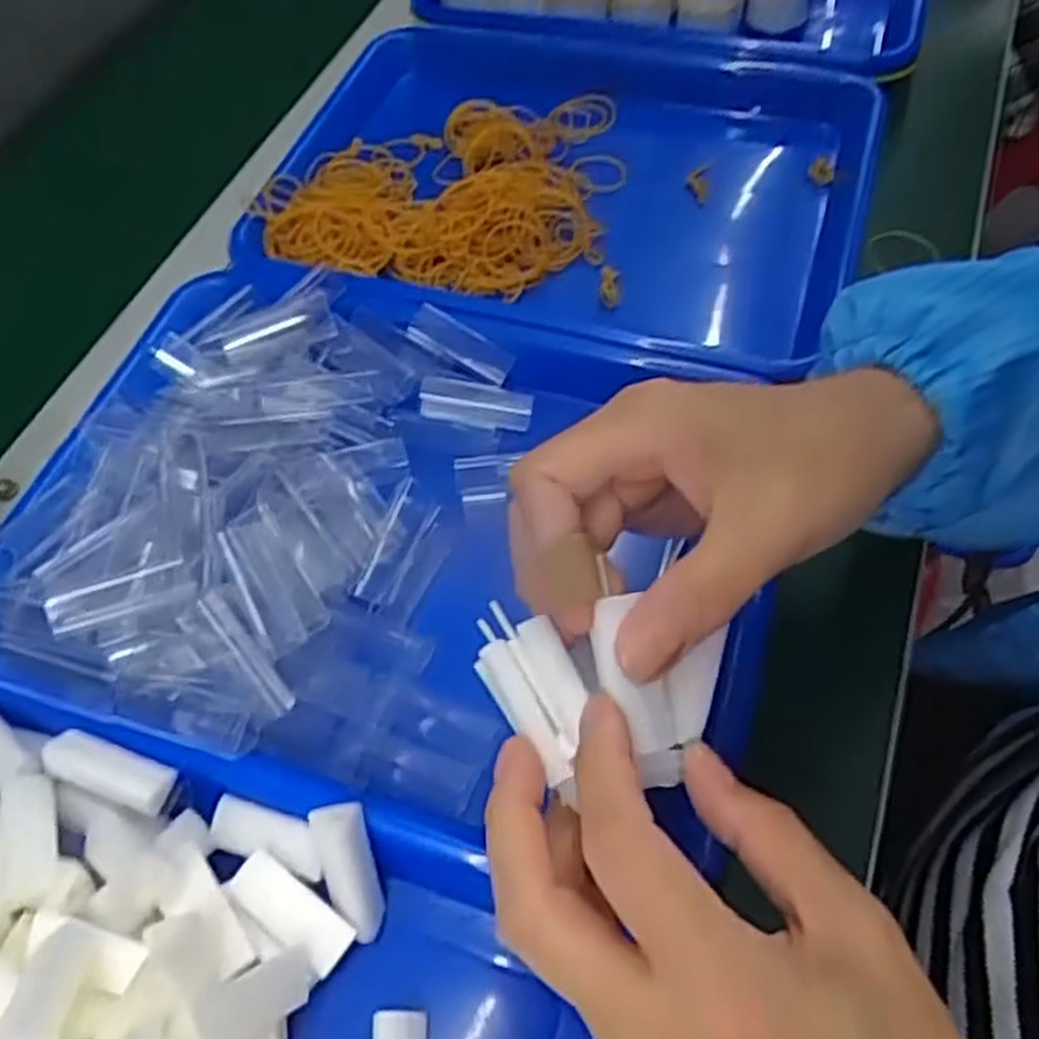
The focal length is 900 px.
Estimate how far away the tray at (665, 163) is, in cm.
54.5
